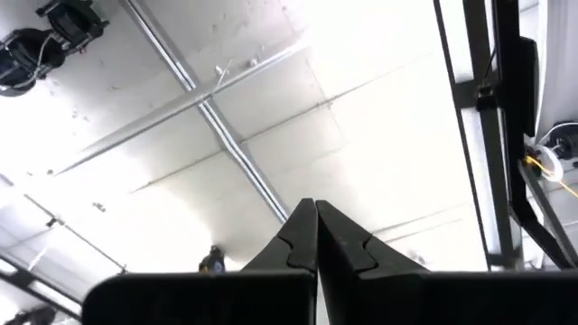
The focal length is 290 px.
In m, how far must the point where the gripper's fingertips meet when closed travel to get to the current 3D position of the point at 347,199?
1.59

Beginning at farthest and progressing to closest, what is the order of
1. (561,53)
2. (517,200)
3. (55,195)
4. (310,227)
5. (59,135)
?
(55,195) > (59,135) > (561,53) > (517,200) > (310,227)

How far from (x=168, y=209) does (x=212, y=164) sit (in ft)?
1.48

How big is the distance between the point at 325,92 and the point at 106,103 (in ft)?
3.45

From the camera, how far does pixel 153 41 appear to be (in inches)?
48.26

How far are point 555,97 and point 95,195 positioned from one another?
95.89 inches

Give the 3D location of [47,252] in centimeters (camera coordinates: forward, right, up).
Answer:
(192.5, -162.0, -58.3)

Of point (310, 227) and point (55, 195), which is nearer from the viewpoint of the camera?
point (310, 227)

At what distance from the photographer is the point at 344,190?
1624mm

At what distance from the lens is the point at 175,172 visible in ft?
5.28

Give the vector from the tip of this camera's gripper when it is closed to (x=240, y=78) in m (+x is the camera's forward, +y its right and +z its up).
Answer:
(1.196, -0.234, 0.402)

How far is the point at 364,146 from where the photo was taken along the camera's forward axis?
1470 mm

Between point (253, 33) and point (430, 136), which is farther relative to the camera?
point (430, 136)

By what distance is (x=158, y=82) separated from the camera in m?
1.33

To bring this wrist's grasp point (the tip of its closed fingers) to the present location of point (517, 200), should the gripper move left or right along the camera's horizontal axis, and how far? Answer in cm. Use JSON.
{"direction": "right", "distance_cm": 59.9}

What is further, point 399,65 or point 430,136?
point 430,136

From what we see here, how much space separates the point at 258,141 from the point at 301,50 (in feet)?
1.60

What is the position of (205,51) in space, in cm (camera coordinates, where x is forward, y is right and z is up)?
(125.2, -36.7, 48.9)

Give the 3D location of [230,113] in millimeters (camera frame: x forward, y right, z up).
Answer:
(1408, -289, 248)

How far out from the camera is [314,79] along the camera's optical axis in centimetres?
129.9

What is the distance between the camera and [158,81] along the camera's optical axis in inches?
52.37

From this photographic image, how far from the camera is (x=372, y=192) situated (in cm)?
162.3

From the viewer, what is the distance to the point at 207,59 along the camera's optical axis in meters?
1.27

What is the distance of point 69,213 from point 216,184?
97.9cm

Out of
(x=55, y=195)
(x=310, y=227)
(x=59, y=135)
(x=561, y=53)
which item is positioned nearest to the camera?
(x=310, y=227)

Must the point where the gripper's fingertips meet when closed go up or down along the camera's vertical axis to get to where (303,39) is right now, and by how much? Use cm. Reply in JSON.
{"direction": "up", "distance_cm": 53.9}

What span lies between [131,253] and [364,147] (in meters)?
1.67
